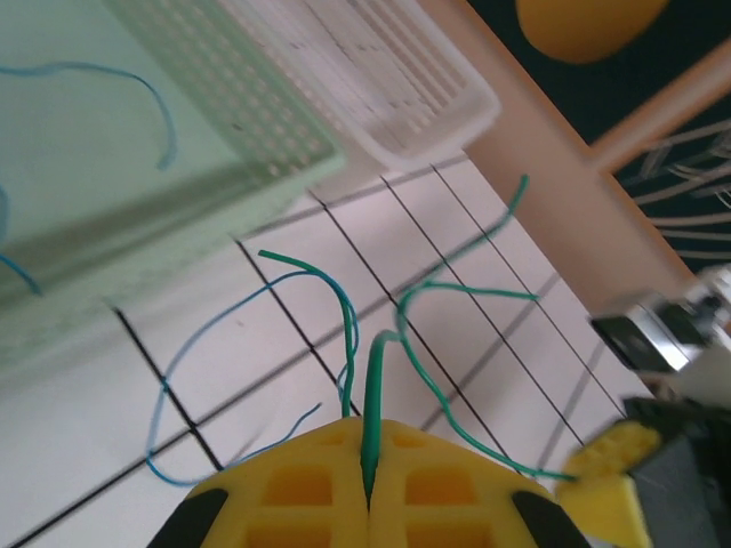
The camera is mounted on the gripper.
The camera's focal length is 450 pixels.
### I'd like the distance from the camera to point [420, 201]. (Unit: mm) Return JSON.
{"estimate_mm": 501}

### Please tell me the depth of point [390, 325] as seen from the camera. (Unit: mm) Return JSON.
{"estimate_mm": 382}

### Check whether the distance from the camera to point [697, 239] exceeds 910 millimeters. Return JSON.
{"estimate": false}

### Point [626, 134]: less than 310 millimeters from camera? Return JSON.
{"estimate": false}

